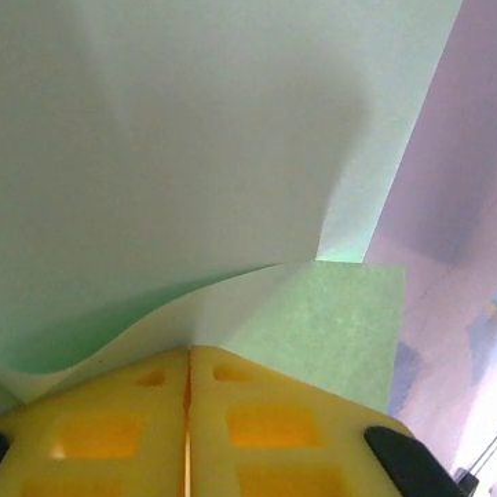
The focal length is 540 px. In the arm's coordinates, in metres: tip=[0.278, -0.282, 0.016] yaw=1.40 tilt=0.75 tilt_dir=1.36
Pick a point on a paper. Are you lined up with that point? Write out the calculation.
Paper: at (315, 321)
Where the gripper would land if it went straight down: (180, 371)
Error right in the image ≈ 0.031 m
Error up in the image ≈ -0.005 m (measured parallel to the ground, though from here the point appears above the landing spot)
Image right, in the arm's axes = (cos(yaw), sin(yaw)) = (cos(1.40), sin(1.40)) = (0.170, 0.985)
Image up, in the arm's axes = (-sin(yaw), cos(yaw)) = (-0.985, 0.170)
Move = error right * image right + error up * image up = 0.031 * (0.170, 0.985) + (-0.005) * (-0.985, 0.170) = (0.010, 0.030) m
New position = tip + move = (0.278, -0.282) + (0.010, 0.030) = (0.288, -0.252) m
Distance to move = sqrt(0.010^2 + 0.030^2) = 0.032 m
Lined up (within 0.02 m)? 0.032 >= 0.02, so no
